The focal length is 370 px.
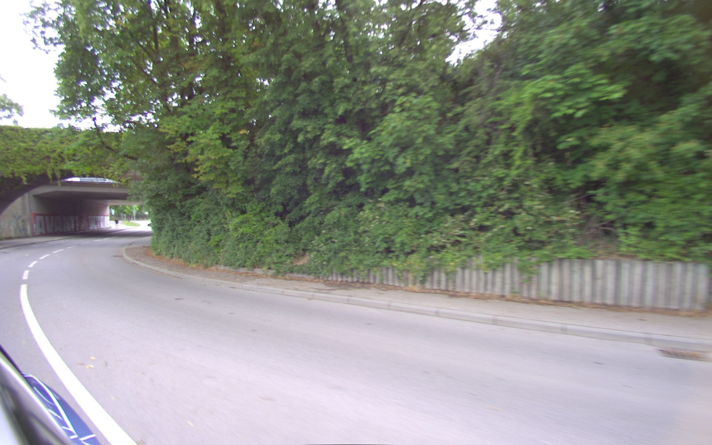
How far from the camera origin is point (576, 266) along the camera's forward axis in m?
6.82

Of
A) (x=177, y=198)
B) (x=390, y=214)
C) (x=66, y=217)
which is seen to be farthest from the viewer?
(x=66, y=217)

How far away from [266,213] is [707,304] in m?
10.4

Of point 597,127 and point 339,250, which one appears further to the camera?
point 339,250

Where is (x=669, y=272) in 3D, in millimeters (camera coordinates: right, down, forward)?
(5284, 818, 6124)

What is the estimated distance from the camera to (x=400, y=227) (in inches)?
347

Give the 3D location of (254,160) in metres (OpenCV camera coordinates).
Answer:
(-2.98, -1.85, 11.48)

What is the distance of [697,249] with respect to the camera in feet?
19.5

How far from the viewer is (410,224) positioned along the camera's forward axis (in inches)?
337

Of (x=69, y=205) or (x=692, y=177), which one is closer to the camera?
(x=692, y=177)

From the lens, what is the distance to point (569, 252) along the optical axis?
6.90 metres

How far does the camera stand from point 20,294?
876cm

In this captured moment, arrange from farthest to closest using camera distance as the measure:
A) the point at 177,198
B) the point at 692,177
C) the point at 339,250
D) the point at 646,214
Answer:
the point at 177,198 > the point at 339,250 > the point at 646,214 > the point at 692,177

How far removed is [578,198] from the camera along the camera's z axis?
23.9 ft

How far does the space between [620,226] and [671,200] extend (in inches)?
60.3

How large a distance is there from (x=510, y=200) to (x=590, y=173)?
70.8 inches

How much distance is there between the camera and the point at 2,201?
98.4 ft

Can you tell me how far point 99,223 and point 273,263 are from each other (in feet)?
227

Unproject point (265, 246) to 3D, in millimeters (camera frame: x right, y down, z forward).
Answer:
(-2640, 763, 11477)

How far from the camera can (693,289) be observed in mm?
5992

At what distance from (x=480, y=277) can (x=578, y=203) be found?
2.44m

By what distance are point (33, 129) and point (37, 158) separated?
6.29ft

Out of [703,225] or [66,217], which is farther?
[66,217]
